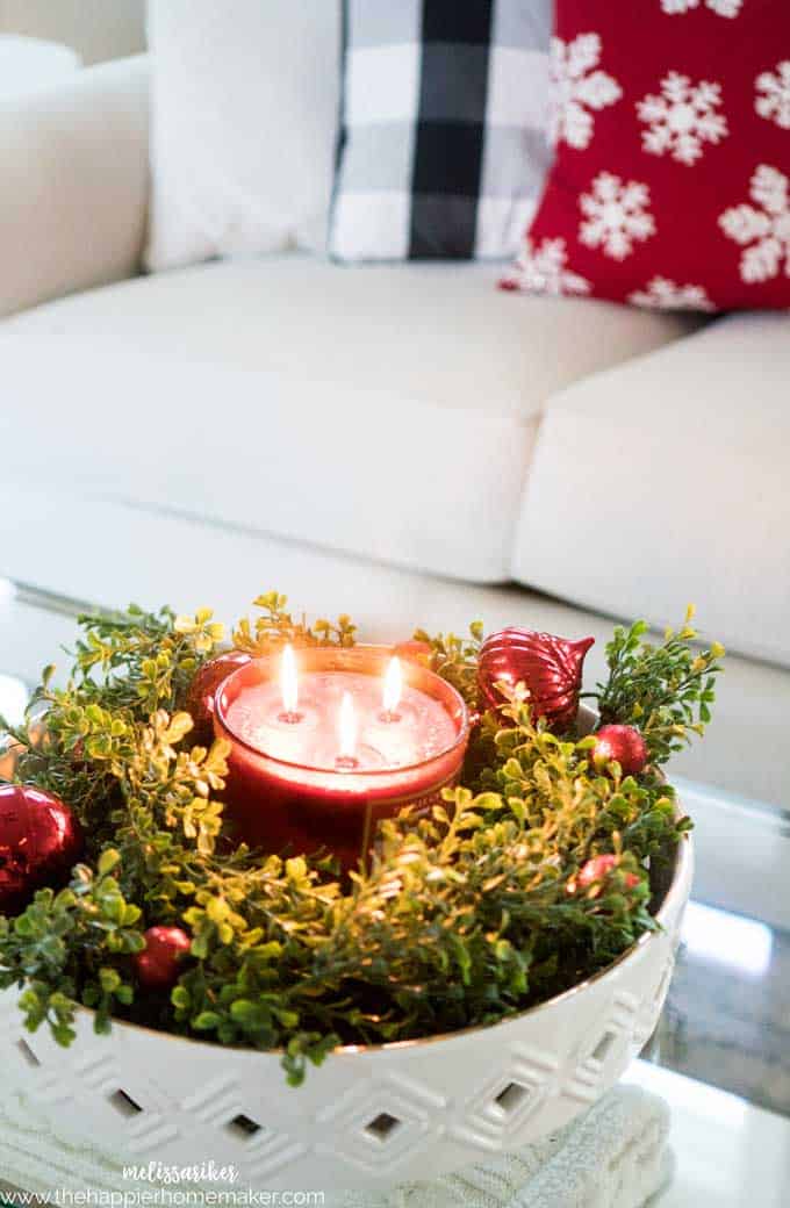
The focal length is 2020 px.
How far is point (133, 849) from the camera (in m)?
0.81
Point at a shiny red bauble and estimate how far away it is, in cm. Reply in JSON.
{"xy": [534, 671], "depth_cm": 89.9}
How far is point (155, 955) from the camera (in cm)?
77.3
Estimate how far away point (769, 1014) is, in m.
0.95
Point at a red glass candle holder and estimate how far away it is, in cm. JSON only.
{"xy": [330, 791], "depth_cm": 80.2}
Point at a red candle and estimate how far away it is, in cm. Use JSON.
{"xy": [335, 746], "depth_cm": 84.2}
